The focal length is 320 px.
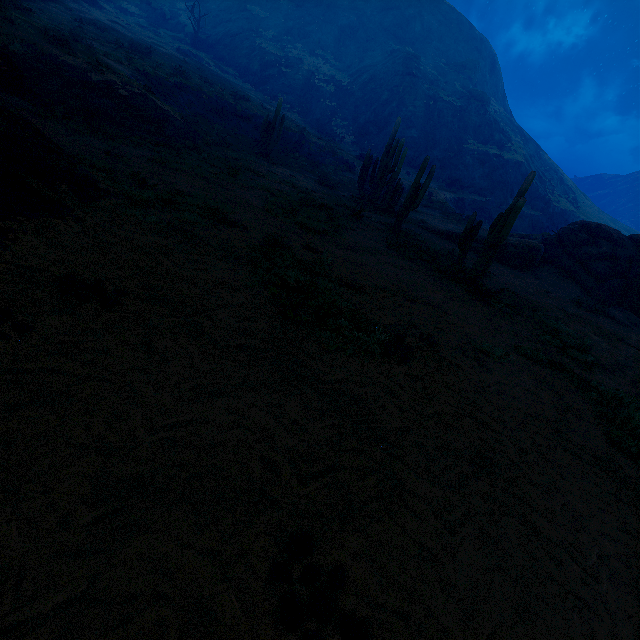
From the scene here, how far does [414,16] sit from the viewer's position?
227 feet

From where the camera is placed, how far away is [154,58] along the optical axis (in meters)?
29.3

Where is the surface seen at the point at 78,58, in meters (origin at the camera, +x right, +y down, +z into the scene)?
(-11.77, -12.74, 15.59)

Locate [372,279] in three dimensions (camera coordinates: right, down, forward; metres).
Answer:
(1.39, -1.07, 8.48)

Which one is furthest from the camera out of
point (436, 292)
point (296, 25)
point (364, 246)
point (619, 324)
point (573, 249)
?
point (296, 25)

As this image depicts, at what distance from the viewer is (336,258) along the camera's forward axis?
9070 mm

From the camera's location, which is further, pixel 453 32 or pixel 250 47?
pixel 453 32

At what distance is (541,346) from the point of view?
8.08 metres

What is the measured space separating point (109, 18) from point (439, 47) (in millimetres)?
63277

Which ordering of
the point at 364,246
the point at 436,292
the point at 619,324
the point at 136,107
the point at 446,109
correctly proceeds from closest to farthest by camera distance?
1. the point at 436,292
2. the point at 364,246
3. the point at 619,324
4. the point at 136,107
5. the point at 446,109

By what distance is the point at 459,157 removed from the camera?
47719mm

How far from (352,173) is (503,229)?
90.7 feet

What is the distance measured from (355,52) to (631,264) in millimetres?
70535

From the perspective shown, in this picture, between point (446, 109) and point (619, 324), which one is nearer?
point (619, 324)

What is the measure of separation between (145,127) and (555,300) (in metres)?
20.4

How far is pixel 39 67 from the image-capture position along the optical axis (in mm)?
12844

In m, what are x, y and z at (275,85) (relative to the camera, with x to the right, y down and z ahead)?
(-6.99, -36.85, 50.28)

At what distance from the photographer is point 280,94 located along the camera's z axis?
49438 mm

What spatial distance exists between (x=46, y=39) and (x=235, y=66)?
153 ft

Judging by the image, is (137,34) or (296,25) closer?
(137,34)

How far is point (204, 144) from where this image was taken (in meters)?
19.3

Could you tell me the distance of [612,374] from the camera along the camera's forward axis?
802 centimetres

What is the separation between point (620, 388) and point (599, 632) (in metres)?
6.82
